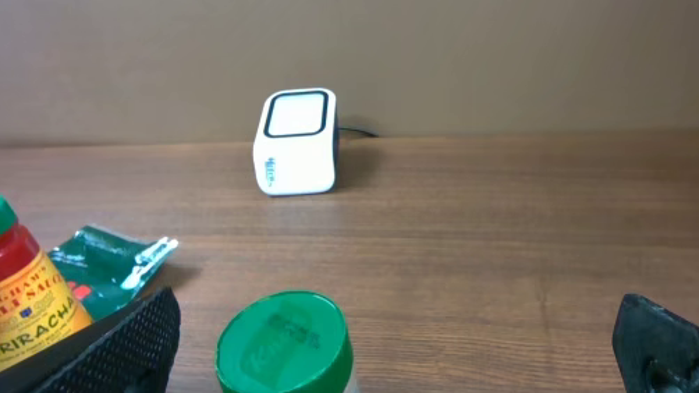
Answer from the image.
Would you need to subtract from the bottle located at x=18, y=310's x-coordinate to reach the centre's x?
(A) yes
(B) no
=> B
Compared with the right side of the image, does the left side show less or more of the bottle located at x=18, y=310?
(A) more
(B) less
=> A
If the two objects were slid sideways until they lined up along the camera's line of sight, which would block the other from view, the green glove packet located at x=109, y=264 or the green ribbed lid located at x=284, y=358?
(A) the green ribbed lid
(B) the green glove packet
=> A
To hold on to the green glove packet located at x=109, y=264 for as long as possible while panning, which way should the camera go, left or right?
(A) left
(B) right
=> A
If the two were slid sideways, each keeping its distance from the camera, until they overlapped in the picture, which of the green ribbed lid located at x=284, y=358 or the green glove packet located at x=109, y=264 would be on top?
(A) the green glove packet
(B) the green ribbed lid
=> B
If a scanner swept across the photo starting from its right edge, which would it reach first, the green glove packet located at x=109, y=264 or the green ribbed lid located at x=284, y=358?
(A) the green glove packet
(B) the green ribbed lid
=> B
